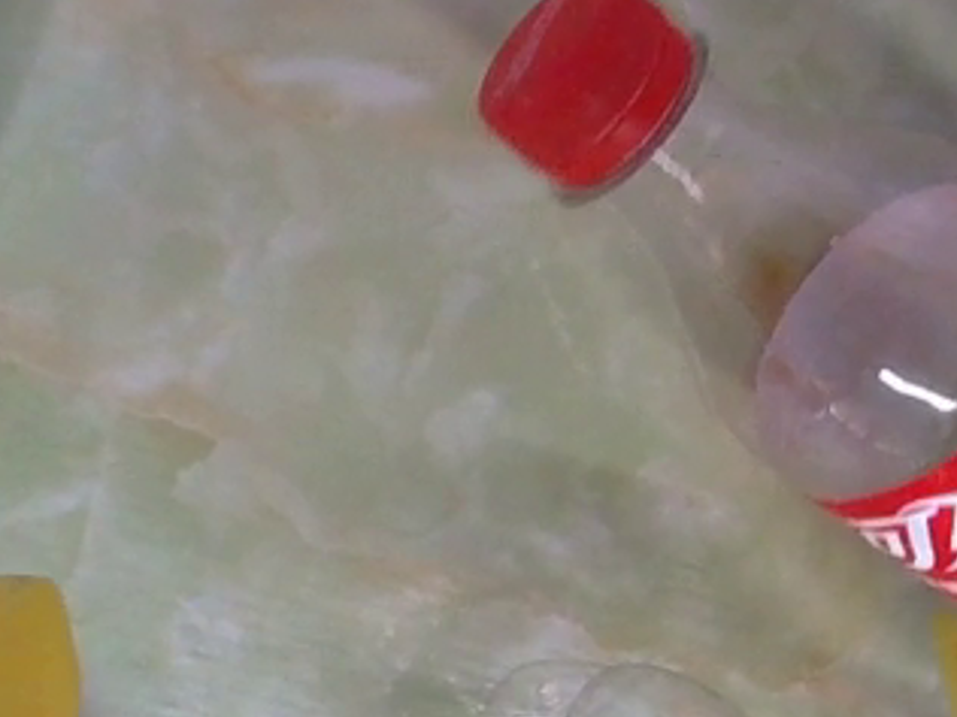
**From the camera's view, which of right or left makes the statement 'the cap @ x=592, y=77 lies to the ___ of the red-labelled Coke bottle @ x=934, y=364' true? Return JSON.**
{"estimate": "left"}

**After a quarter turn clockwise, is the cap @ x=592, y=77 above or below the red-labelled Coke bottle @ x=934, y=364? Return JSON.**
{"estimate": "above"}

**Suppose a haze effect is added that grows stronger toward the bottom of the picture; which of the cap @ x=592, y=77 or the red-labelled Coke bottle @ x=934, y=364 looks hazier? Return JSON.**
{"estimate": "the red-labelled Coke bottle"}

